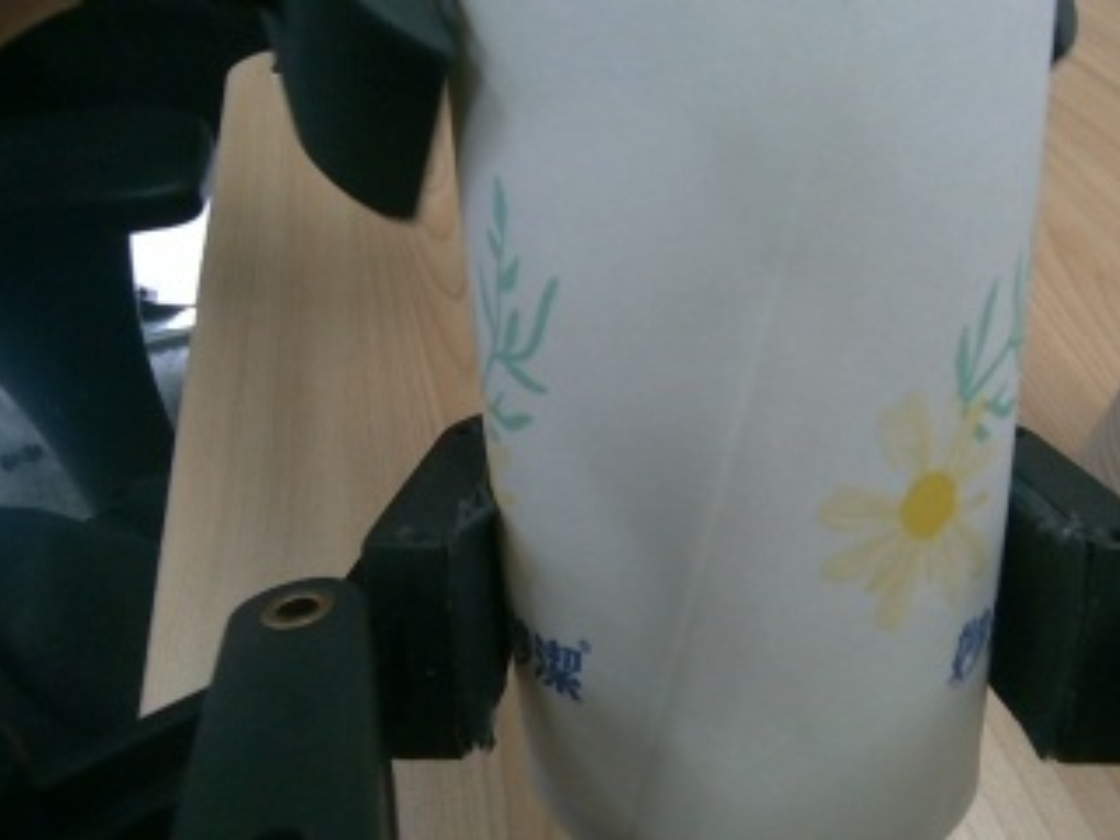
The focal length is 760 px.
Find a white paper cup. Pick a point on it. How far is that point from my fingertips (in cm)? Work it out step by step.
Where the fingertips would meet: at (723, 463), depth ≈ 11.2 cm
White paper cup: at (750, 166), depth ≈ 5.3 cm
Forward = object depth - fingertip depth = 5.3 - 11.2 = -5.9 cm
Right of the fingertips ≈ -0.3 cm
Down from the fingertips ≈ -2.4 cm
Straight-line distance = √(forward² + right² + down²) = √((-5.9)² + (-0.3)² + (-2.4)²) = 6.4 cm
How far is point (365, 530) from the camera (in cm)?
22.6
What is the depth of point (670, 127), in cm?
5.3
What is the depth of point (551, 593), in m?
0.071
